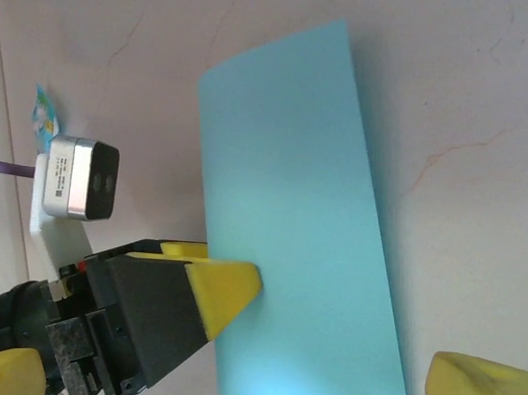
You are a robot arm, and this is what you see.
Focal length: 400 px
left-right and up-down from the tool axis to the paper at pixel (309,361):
right: 3.7 cm, down: 7.4 cm
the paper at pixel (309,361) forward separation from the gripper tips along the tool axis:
7.6 cm
